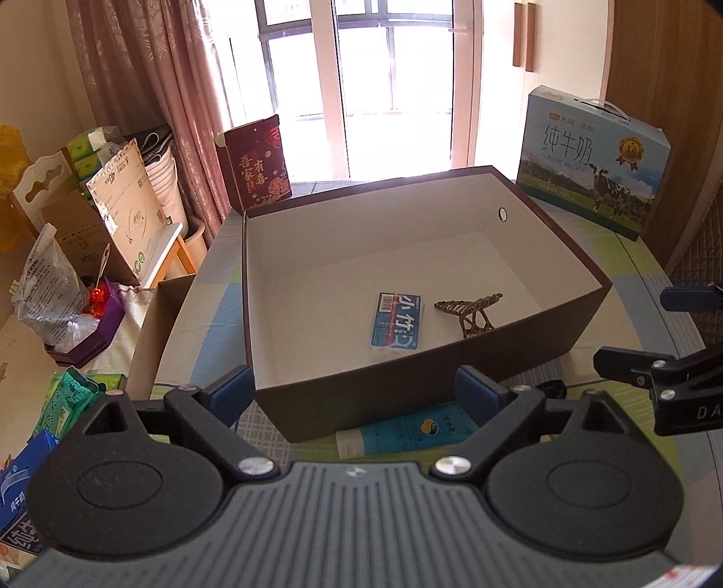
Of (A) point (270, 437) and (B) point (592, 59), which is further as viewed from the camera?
(B) point (592, 59)

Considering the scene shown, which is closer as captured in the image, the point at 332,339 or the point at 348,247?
the point at 332,339

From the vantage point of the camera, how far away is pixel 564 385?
319 millimetres

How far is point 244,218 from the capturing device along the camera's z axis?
0.38 meters

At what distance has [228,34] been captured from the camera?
129.7 cm

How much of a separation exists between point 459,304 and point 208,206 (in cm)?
149.4

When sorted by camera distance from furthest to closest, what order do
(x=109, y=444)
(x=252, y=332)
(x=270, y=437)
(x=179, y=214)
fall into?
(x=179, y=214), (x=270, y=437), (x=252, y=332), (x=109, y=444)

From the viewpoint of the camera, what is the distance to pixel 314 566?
3.7 cm

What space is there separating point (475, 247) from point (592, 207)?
10.94 inches

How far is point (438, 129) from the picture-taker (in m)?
1.59

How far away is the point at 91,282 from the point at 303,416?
1.01 m

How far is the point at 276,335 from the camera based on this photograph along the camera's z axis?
40.2cm

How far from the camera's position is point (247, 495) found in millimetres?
51

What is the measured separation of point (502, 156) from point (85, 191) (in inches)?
55.38

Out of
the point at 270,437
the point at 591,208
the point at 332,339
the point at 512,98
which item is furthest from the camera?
the point at 512,98

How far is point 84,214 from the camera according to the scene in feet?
2.51

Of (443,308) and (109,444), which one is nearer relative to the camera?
(109,444)

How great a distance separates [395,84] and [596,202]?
1415 mm

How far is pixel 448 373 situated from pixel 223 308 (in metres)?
0.32

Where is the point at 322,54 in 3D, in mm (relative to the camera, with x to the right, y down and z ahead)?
(-151, -1080, 1282)

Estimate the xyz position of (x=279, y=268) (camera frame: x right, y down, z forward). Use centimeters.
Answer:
(-10.6, -2.6, 46.1)

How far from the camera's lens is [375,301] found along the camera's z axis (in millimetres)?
428

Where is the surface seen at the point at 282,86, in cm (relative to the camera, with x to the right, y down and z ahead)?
(-39.8, -110.4, 158.5)
